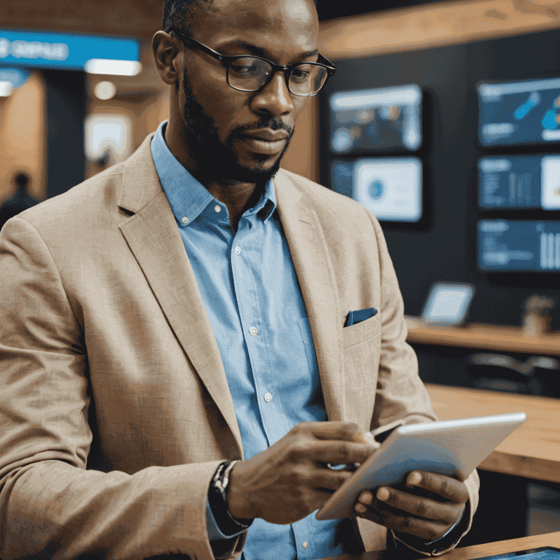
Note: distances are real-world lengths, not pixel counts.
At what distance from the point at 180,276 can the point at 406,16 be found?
616 centimetres

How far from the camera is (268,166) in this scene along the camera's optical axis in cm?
157

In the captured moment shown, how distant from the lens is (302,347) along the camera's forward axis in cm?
166

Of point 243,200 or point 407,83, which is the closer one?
point 243,200

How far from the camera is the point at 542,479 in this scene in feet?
6.88

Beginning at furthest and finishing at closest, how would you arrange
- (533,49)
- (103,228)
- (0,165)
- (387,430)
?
(0,165) → (533,49) → (103,228) → (387,430)

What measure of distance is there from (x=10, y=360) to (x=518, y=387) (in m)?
3.41

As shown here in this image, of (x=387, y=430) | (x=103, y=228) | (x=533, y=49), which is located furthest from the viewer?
(x=533, y=49)

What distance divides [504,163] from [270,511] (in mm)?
5571

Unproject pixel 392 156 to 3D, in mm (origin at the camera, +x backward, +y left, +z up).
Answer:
(-7185, -905, 994)

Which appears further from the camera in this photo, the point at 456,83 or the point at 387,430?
the point at 456,83

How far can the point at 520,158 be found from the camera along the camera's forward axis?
6.33m

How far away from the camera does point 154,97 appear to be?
9.65 m

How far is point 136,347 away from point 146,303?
0.25 feet

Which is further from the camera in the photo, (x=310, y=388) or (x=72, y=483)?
(x=310, y=388)

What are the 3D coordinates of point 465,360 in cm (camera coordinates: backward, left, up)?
(-602, -125, -54)

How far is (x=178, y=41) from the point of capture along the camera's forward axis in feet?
5.27

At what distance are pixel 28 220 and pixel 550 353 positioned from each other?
4.51 metres

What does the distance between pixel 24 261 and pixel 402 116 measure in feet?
19.4

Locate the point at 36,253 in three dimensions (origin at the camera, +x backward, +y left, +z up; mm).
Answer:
(-1484, 401, 44)

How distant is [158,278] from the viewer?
1.53 metres

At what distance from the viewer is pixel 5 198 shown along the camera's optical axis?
34.2 feet

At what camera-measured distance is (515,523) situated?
2.38 meters
